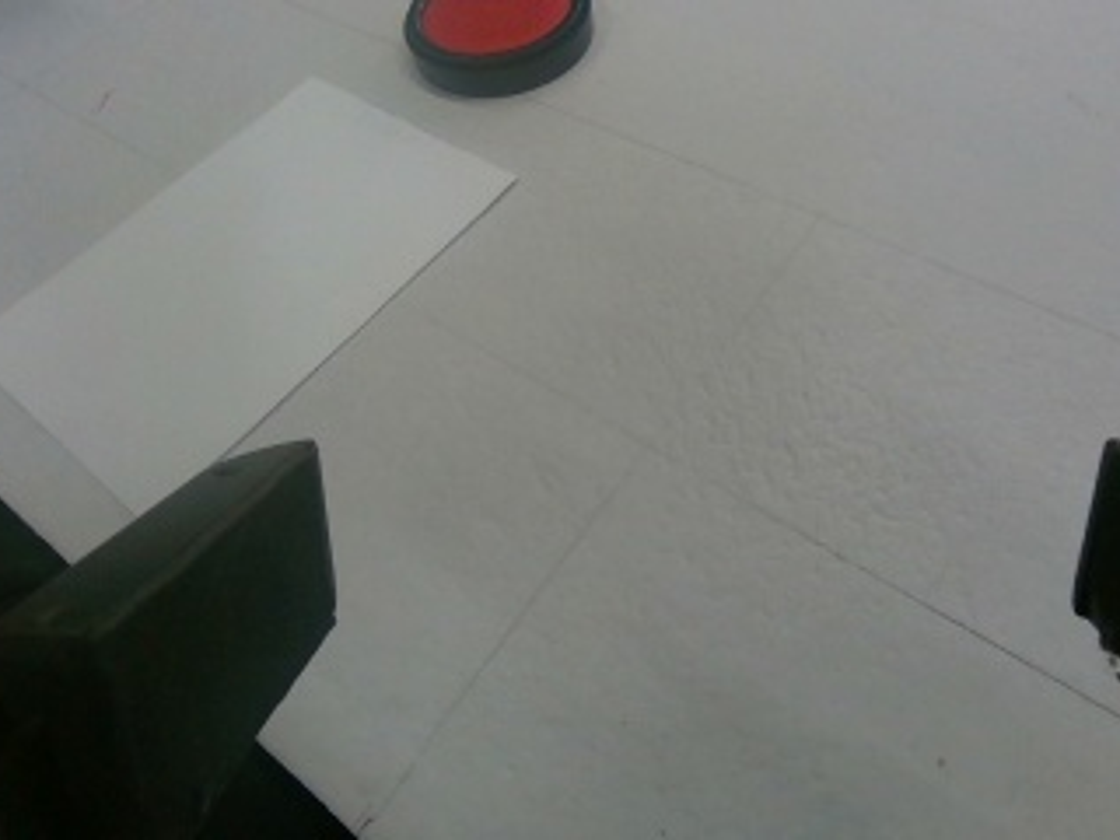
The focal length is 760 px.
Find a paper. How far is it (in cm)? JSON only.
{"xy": [173, 334], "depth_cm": 23.0}
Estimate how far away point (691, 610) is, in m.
0.175
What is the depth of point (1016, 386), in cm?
19.5
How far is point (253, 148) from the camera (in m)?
0.268
